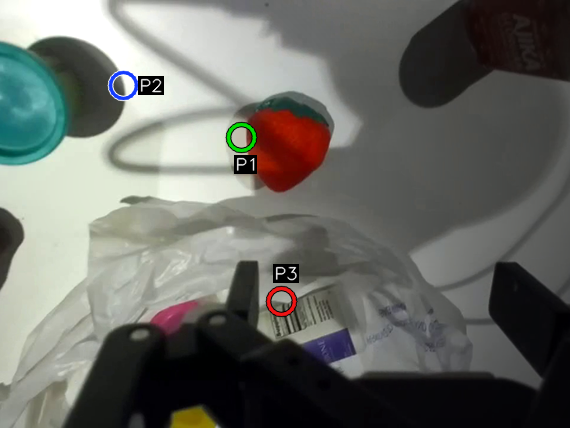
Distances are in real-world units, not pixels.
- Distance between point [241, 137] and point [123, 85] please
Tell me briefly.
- From point [241, 137] to point [123, 85] it is 7.0 centimeters.
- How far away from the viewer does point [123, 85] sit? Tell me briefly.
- Measured from the camera, point [123, 85] is 23.8 centimeters away.
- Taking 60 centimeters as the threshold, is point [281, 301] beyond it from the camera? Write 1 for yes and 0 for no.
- 0
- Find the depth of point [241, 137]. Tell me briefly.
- Looking through the camera, point [241, 137] is about 26.0 centimeters away.
